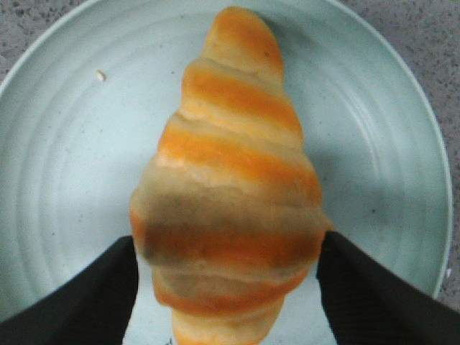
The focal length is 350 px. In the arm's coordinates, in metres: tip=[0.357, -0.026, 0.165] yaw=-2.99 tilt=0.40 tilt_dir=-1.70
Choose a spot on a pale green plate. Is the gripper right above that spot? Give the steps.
Pale green plate: at (79, 134)
Going straight down, the gripper lands at: (233, 258)
Error right in the picture ≈ -0.062 m
Error up in the picture ≈ 0.048 m
Picture right, in the arm's axes = (cos(yaw), sin(yaw)) = (cos(-2.99), sin(-2.99)) = (-0.989, -0.151)
Picture up, in the arm's axes = (-sin(yaw), cos(yaw)) = (0.151, -0.989)
Move = error right × picture right + error up × picture up = -0.062 × (-0.989, -0.151) + 0.048 × (0.151, -0.989) = (0.069, -0.038) m
New position = tip + move = (0.357, -0.026) + (0.069, -0.038) = (0.426, -0.064) m
Length of the move = √(0.069² + (-0.038)²) = 0.079 m
Lined up (within 0.02 m)? 0.079 ≥ 0.02, so no
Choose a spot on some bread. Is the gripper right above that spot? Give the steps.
Bread: at (231, 223)
Going straight down, the gripper lands at: (233, 258)
Error right in the picture ≈ -0.001 m
Error up in the picture ≈ 0.012 m
Picture right, in the arm's axes = (cos(yaw), sin(yaw)) = (cos(-2.99), sin(-2.99)) = (-0.989, -0.151)
Picture up, in the arm's axes = (-sin(yaw), cos(yaw)) = (0.151, -0.989)
Move = error right × picture right + error up × picture up = -0.001 × (-0.989, -0.151) + 0.012 × (0.151, -0.989) = (0.003, -0.012) m
New position = tip + move = (0.357, -0.026) + (0.003, -0.012) = (0.360, -0.038) m
Length of the move = √(0.003² + (-0.012)²) = 0.012 m
Lined up (within 0.02 m)? 0.012 < 0.02, so yes
